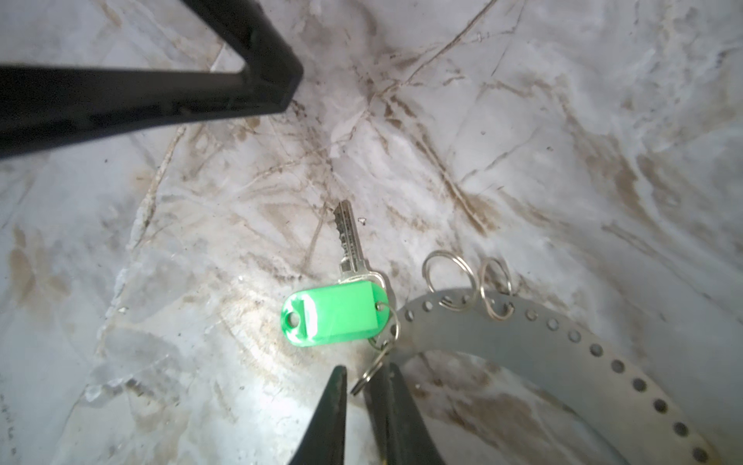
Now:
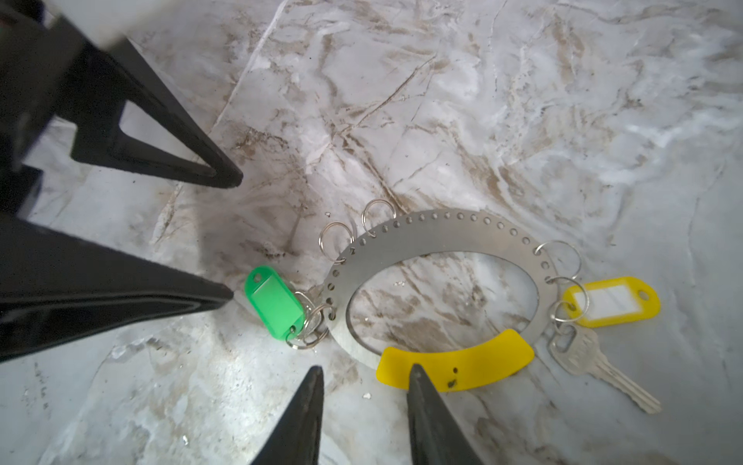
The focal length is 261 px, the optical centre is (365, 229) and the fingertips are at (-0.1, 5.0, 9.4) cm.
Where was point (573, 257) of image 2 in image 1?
out of view
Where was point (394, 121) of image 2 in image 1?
[465, 76]
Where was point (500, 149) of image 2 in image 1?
[640, 125]
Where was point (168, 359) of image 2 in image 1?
[151, 411]
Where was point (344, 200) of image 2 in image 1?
[387, 200]
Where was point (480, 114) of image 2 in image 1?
[606, 64]
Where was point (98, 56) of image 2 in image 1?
out of view
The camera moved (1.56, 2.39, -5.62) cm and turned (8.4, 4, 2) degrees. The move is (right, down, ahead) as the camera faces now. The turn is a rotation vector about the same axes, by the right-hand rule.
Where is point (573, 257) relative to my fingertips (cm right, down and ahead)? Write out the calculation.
Same point in image 1: out of view, so can't triangulate
Depth ≈ 15.6 cm
Right of the camera = (x − centre x) × depth ÷ focal length = (573 − 365) × 15.6 ÷ 261 = 12.4 cm
Down from the camera = (y − centre y) × depth ÷ focal length = (257 − 229) × 15.6 ÷ 261 = 1.7 cm
From the fingertips = (right, down, depth) − fingertips = (12.4, 1.7, 15.6) − (-0.1, 5.0, 9.4) = (12.5, -3.3, 6.2) cm
Would closing now pinch that exact spot? no
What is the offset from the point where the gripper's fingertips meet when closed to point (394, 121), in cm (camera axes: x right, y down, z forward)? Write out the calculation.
Same point in image 1: (465, 76)
Lens distortion: small
With the camera's turn undone = (465, 76) rotated by (-8.4, -4, -2) degrees = (434, 124)
Parallax in x = 434 − 394 = 40 px
Pixels from centre = 434 − 365 = 69 px
Depth = (focal length × move right − pixels from centre × move ahead) ÷ parallax = (261 × 1.56 − 69 × (-5.62)) ÷ 40 = (407.16 − (-387.78)) ÷ 40 = 794.94 ÷ 40 = 19.9 cm
Right of the camera ≈ 2.3 cm
Down from the camera ≈ -7.7 cm
From the fingertips = (right, down, depth) − fingertips = (2.3, -7.7, 19.9) − (-0.1, 5.0, 9.4) = (2.4, -12.7, 10.5) cm
Would closing now pinch that exact spot? no
